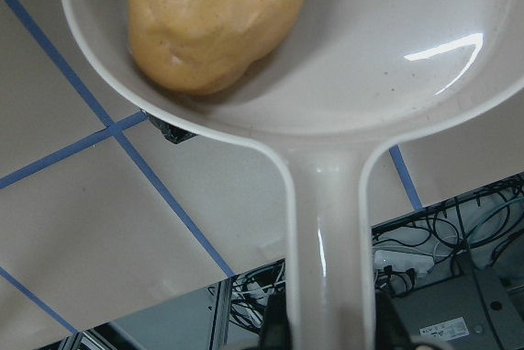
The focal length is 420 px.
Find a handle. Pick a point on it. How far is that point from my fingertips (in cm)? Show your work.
Where the fingertips would meet: at (327, 322), depth ≈ 16.0 cm
Handle: at (328, 265), depth ≈ 14.1 cm
Forward = object depth - fingertip depth = 14.1 - 16.0 = -1.9 cm
Right of the fingertips ≈ -0.1 cm
Down from the fingertips ≈ -2.6 cm
Total distance = √(forward² + right² + down²) = √((-1.9)² + (-0.1)² + (-2.6)²) = 3.2 cm
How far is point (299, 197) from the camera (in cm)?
14.7
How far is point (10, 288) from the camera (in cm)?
52.9
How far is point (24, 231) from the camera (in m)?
0.477
